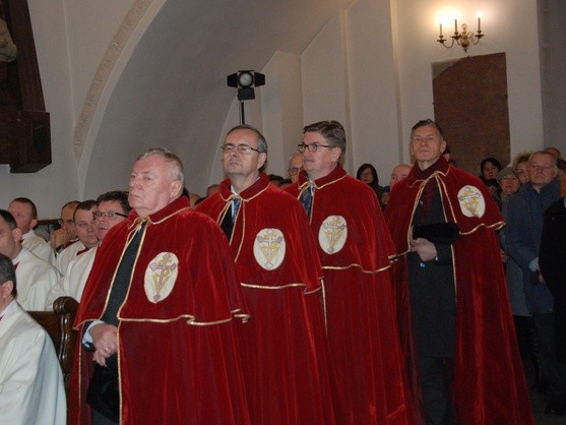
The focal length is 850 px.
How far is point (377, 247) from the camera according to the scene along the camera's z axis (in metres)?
4.77

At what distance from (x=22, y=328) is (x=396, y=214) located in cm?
251

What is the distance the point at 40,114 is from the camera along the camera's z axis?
30.9 ft

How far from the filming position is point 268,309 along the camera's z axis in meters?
4.31

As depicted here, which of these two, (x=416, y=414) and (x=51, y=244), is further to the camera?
(x=51, y=244)

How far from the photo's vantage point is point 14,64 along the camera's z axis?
9245 millimetres

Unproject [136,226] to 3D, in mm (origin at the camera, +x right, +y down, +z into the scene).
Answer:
(-661, 62, 3821)

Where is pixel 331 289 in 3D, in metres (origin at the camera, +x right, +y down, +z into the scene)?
(0.28, 0.43, 4.82)

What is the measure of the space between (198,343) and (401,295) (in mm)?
2067

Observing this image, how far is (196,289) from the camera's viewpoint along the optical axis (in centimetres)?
360

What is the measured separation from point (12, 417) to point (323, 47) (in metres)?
9.06

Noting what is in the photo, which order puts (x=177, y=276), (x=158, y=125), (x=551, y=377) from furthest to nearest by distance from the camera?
(x=158, y=125)
(x=551, y=377)
(x=177, y=276)

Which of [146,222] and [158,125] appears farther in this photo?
[158,125]

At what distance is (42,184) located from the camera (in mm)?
9641

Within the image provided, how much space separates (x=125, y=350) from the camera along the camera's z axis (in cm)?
358

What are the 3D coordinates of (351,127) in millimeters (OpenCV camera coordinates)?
(958, -1194, 11943)

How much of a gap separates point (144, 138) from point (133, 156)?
0.27 m

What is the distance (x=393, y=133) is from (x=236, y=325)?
26.8ft

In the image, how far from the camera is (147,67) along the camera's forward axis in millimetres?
9981

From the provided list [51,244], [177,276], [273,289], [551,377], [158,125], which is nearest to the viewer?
[177,276]

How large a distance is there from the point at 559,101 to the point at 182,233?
8669mm

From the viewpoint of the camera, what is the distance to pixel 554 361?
601cm

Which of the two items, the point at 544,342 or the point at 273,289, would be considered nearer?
the point at 273,289
